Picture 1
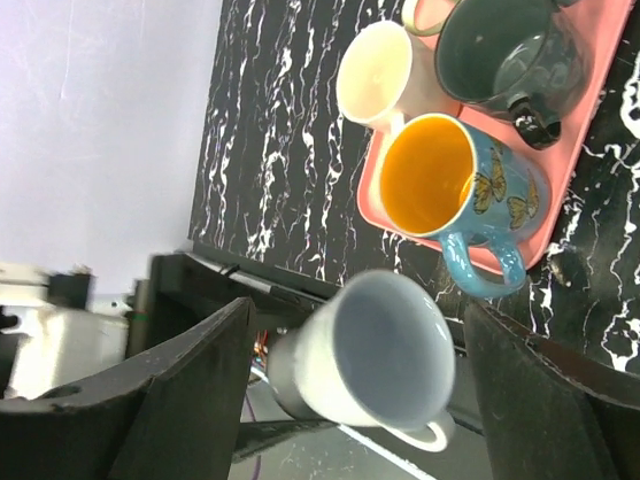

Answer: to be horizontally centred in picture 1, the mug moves left.
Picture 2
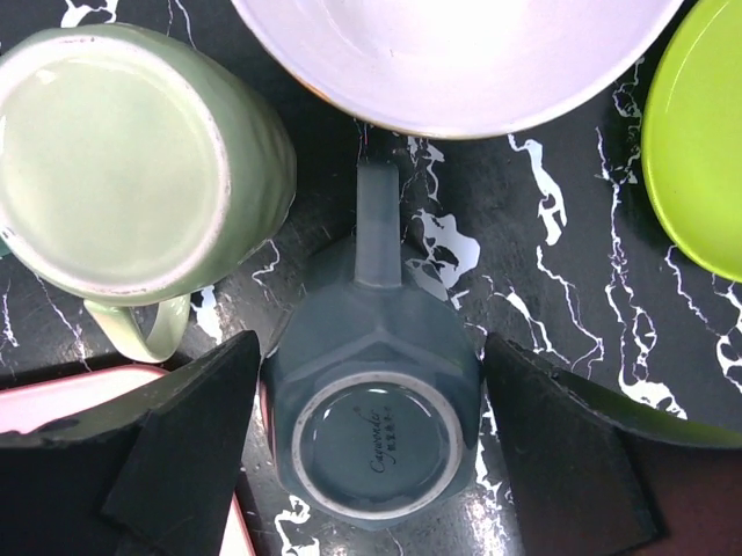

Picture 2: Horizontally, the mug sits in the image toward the left.
